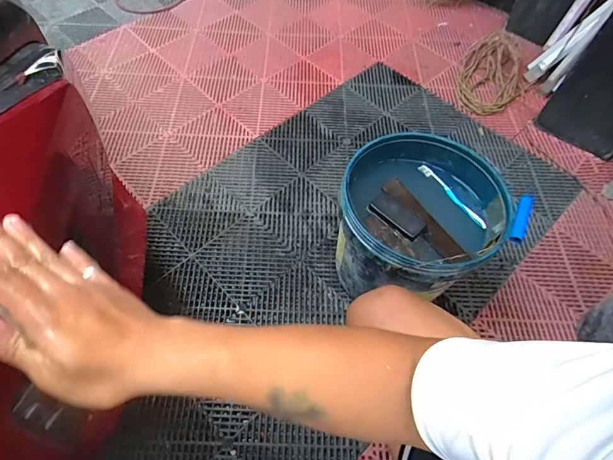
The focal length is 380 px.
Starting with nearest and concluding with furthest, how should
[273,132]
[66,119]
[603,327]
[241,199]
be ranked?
[66,119], [603,327], [241,199], [273,132]

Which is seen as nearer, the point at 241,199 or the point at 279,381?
the point at 279,381

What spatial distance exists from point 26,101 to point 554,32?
1978 millimetres

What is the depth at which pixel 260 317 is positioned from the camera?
924mm

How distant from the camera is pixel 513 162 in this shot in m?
1.275

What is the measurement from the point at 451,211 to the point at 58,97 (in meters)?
0.729

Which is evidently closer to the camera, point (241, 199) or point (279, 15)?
point (241, 199)

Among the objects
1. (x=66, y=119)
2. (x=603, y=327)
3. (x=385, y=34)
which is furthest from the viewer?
(x=385, y=34)

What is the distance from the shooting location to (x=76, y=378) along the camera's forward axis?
0.891ft

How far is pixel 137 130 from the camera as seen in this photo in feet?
4.037

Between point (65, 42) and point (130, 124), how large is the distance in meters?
0.614

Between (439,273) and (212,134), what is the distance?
0.867 meters

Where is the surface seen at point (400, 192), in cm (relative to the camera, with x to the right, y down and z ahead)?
(19.6, -7.7, 81.2)

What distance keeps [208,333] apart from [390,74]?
4.637 feet

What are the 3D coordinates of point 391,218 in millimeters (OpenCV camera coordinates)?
(167, -22, 763)

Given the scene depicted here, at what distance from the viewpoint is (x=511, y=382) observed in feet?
0.898

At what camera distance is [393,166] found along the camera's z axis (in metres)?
0.859

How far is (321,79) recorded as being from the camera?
142.9cm

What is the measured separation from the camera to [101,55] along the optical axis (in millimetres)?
1400

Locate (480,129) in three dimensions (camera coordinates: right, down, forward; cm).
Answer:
(59.3, -34.4, 133.9)

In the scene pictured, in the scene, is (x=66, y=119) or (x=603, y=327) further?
(x=603, y=327)

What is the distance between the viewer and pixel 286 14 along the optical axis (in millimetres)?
1670

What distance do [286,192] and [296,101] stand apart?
407mm
